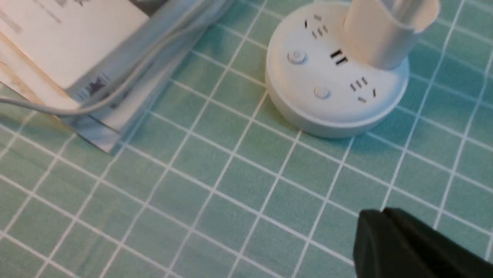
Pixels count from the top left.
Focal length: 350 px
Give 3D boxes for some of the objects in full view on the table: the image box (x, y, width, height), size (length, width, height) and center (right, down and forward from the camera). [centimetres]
white round device: [265, 3, 144, 135]; [12.9, 11.4, 3.5]; [7.7, -6.0, 33.6] cm

